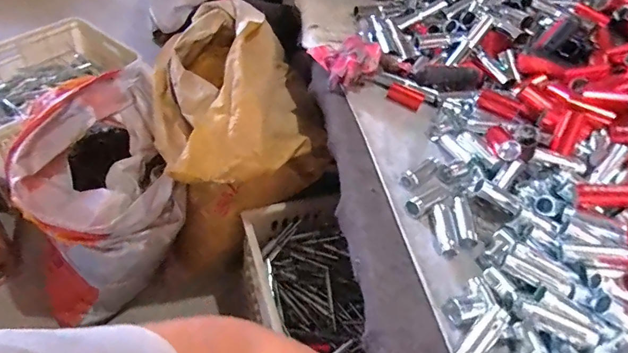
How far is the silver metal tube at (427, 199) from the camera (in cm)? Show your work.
Endpoints: (407, 213), (447, 186)
True span ≈ 6.8 cm
Apparent span = √((447 − 407)² + (213 − 186)²) = 48 px
Focal length ≈ 400 px
Depth = focal length × true span ÷ apparent span = 400 × 6.8 ÷ 48 = 56.7 cm
